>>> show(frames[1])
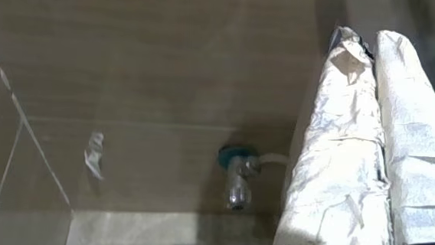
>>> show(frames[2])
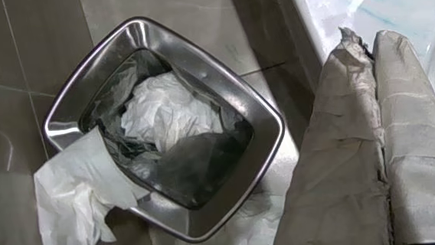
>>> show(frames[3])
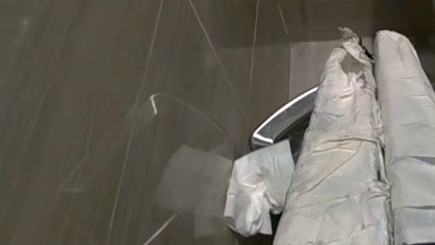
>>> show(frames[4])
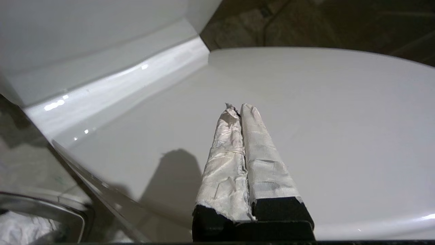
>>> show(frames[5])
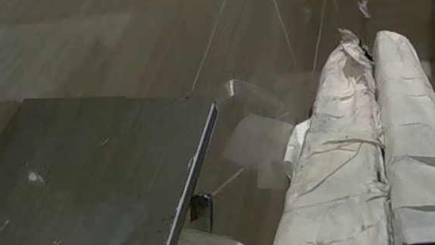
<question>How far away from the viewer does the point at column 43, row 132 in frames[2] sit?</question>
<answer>564 mm or so.</answer>
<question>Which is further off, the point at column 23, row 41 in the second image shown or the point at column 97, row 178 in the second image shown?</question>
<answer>It would be the point at column 23, row 41 in the second image shown.</answer>
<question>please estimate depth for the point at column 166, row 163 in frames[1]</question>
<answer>Roughly 714 mm from the viewpoint.</answer>
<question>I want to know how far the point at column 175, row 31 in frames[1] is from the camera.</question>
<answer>About 479 mm.</answer>
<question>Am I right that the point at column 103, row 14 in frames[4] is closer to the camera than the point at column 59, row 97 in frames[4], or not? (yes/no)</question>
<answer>Yes</answer>
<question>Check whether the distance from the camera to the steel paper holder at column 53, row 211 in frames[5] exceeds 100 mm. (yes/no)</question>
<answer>Yes</answer>
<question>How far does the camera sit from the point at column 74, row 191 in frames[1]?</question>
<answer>Maybe 801 mm.</answer>
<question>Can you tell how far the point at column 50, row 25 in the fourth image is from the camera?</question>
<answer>253 mm or so.</answer>
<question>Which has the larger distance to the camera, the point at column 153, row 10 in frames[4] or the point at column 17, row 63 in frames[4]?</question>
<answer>The point at column 153, row 10 in frames[4], it's more distant.</answer>
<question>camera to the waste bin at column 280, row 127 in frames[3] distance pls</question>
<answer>The waste bin at column 280, row 127 in frames[3] sits about 709 mm away.</answer>
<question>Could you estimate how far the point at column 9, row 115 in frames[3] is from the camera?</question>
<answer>It's about 276 mm away.</answer>
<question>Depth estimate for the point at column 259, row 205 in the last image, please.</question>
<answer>Close to 600 mm.</answer>
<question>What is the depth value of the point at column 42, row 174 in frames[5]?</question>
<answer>About 241 mm.</answer>
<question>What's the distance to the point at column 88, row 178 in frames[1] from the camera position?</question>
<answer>Roughly 760 mm from the viewpoint.</answer>
